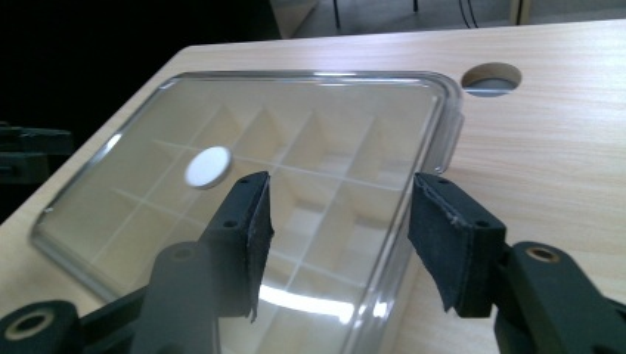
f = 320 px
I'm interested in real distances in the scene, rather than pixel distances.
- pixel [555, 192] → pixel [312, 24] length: 200.9 cm.
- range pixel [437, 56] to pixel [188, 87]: 26.5 cm.
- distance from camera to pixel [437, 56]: 33.8 cm.
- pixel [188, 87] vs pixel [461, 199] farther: Pixel [188, 87].
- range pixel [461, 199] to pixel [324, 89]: 18.6 cm.
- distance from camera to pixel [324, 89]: 25.0 cm.
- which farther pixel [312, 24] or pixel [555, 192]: Pixel [312, 24].
